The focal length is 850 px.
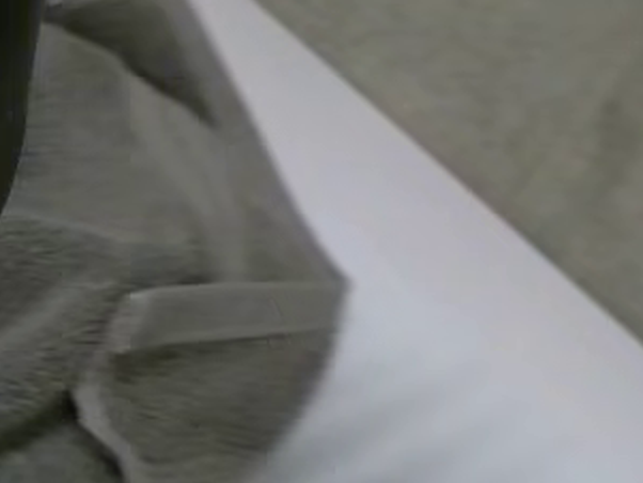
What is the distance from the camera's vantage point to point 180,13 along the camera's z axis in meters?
0.477

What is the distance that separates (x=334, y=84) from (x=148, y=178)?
358mm

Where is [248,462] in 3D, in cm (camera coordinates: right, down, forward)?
(-2.5, 7.9, 31.3)

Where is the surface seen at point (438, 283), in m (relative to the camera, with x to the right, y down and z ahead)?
(0.071, 0.024, 0.503)

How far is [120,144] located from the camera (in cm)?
38.6

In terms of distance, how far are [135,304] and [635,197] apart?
0.405 meters

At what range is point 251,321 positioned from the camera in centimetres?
33.0

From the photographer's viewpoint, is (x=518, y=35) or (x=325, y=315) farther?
(x=518, y=35)

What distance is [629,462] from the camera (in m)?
0.441

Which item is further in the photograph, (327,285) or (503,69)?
(503,69)

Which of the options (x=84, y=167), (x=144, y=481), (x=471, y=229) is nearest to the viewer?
(x=144, y=481)

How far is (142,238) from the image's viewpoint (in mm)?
330

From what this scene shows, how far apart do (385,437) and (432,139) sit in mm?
361

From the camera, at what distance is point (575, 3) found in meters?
0.587

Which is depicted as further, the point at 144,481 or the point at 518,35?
the point at 518,35

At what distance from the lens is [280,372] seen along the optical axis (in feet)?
1.110

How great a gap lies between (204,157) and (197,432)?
0.537ft

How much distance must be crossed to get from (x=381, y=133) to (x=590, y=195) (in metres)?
0.171

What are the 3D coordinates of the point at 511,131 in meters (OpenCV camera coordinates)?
(0.146, -0.084, 0.632)

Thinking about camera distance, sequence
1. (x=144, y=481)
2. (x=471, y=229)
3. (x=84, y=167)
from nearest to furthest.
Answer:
1. (x=144, y=481)
2. (x=84, y=167)
3. (x=471, y=229)

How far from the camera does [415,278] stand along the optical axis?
492 mm

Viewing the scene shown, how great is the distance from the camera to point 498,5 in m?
0.626

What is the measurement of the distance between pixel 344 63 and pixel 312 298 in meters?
0.406
